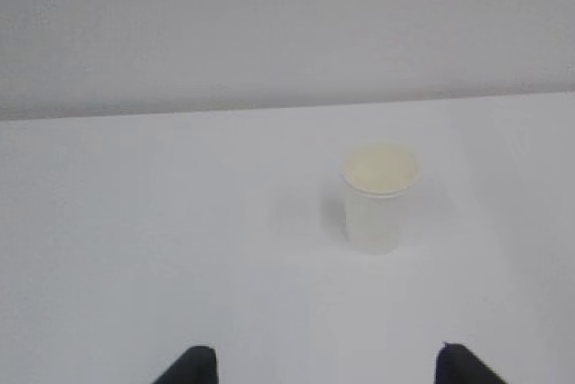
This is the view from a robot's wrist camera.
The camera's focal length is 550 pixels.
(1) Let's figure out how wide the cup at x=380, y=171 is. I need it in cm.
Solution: 5.2 cm, roughly.
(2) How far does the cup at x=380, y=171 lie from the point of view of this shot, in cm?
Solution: Depth: 49.9 cm.
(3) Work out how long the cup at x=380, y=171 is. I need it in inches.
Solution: It measures roughly 3.9 in.
